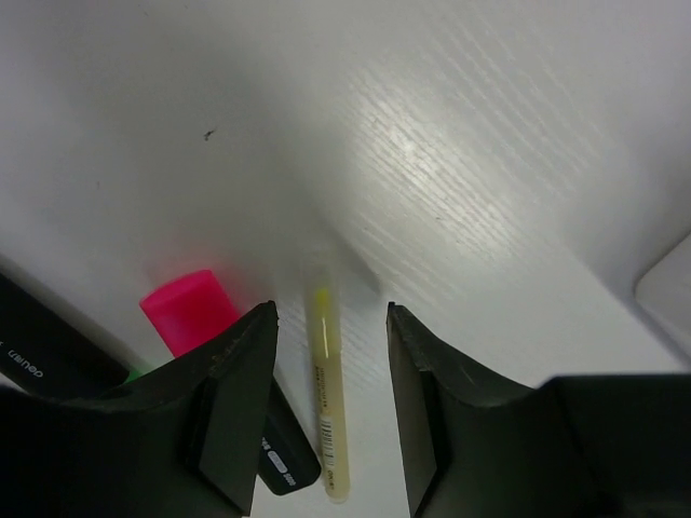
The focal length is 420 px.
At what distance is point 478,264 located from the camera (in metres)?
0.16

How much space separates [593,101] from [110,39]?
0.497 ft

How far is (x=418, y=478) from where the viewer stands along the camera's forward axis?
8.9 cm

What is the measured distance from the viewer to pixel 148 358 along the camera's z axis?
6.14 inches

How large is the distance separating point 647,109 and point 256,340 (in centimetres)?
15.2

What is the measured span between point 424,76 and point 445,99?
10 millimetres

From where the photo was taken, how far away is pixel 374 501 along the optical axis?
20.2 centimetres

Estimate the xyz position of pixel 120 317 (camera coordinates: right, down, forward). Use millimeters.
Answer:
(-81, 21, 148)

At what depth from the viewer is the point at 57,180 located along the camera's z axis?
12.8 centimetres

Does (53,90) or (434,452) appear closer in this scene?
(434,452)

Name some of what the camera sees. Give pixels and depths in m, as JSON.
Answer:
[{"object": "pink cap", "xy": [190, 311], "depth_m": 0.135}, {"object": "thin pale-yellow plastic stick", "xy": [328, 432], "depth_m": 0.175}, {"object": "white table", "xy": [486, 162], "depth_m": 0.145}]

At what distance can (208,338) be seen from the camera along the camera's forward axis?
139 mm

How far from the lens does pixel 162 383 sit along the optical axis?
7.7 cm

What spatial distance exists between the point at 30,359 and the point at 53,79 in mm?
87

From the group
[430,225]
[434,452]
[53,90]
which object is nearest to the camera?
[434,452]

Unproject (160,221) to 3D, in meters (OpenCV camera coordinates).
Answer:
(-0.062, -0.012, 0.137)

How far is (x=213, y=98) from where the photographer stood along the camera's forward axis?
126 mm

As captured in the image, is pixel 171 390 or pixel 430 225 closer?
pixel 171 390
